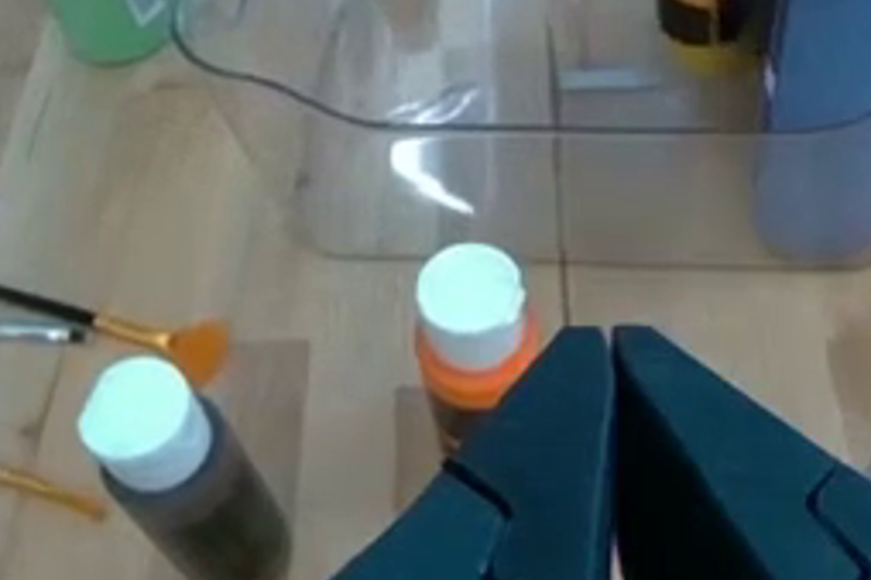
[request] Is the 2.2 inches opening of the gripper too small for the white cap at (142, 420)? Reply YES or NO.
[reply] NO
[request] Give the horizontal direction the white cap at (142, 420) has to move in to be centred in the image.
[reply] right
